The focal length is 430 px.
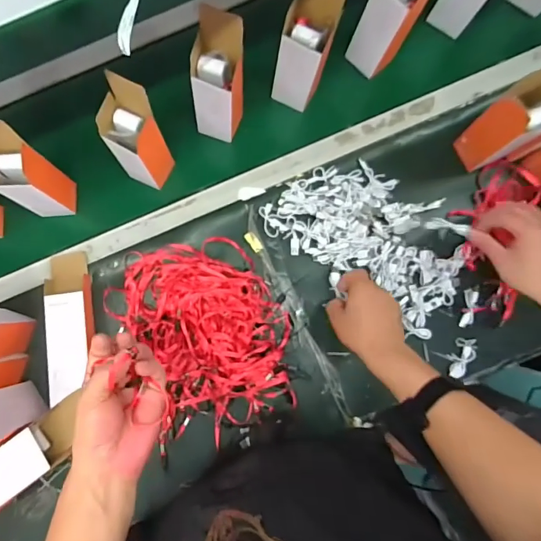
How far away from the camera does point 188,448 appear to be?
2.266 feet

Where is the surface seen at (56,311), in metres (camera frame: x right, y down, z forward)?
(-0.340, 0.064, 0.645)

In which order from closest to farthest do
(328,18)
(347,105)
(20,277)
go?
(328,18), (20,277), (347,105)

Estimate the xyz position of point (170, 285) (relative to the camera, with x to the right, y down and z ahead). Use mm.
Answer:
(-165, 24, 689)

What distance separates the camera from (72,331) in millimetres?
649

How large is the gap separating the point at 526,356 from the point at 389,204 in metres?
0.313

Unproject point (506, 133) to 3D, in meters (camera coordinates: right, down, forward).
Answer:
(0.314, -0.189, 0.636)

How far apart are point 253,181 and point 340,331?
0.298m

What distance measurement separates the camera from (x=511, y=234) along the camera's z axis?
0.623m

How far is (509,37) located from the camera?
910 mm

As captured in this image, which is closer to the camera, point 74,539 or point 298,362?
point 74,539

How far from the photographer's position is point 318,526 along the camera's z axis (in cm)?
36.6

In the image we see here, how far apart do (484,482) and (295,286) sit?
37.6cm

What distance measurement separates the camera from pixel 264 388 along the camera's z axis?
0.700 metres

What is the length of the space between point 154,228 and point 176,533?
46.3cm

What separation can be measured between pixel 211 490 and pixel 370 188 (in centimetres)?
52.8

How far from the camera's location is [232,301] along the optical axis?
0.695 metres

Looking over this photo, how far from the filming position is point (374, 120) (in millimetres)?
780

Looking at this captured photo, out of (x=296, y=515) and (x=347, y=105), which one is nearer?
(x=296, y=515)

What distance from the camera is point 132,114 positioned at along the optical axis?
1.890 feet

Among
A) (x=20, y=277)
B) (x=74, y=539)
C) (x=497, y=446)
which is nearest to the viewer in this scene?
(x=74, y=539)

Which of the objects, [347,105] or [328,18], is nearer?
[328,18]

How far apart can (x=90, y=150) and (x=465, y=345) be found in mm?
759
